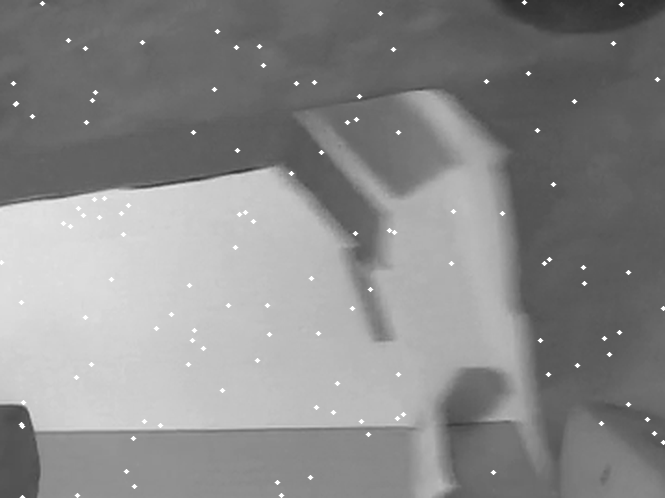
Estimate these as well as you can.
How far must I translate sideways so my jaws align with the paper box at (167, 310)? Around 1.5 inches to the left.
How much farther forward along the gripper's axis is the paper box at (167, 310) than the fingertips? 4.3 inches.
